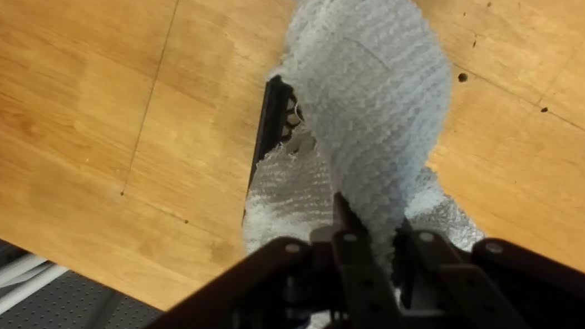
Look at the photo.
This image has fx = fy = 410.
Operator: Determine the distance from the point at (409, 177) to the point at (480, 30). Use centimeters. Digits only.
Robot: 32.4
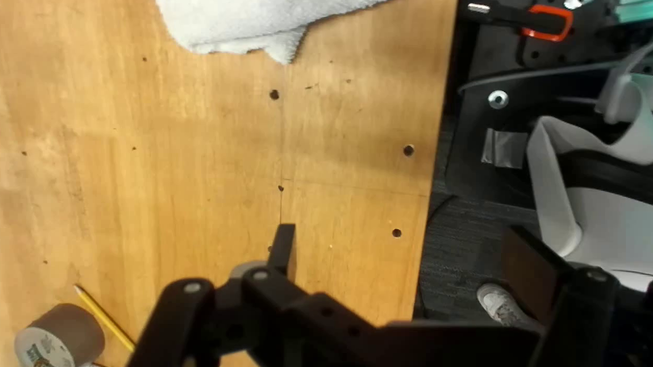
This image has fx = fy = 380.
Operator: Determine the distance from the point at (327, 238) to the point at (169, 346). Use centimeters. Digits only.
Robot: 30.1
